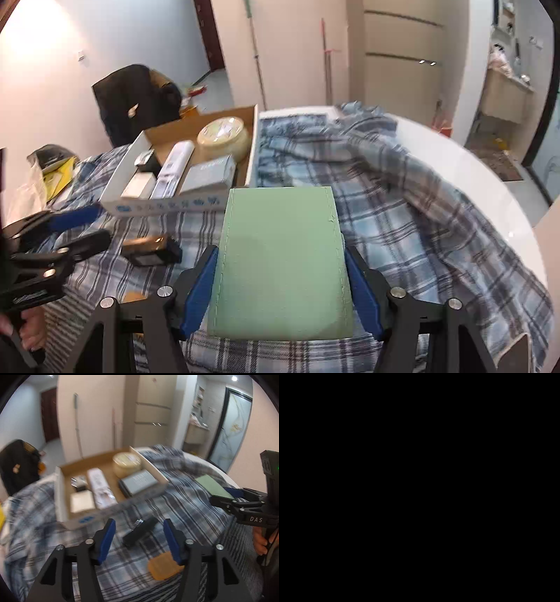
<question>If you stretched a string from point (74, 464) straight to the plaid cloth @ (182, 497), how long would it be?</question>
<answer>31.6 centimeters</answer>
<question>I'd like to know the distance between the orange case @ (163, 567) and the black box @ (139, 531).</question>
<answer>7.2 centimeters</answer>
<question>the plaid cloth @ (182, 497) further from lens than the cardboard tray @ (60, 486)</question>
<answer>yes</answer>
<question>Tell me the distance from the camera to point (82, 429).</question>
<answer>115.0 centimeters</answer>
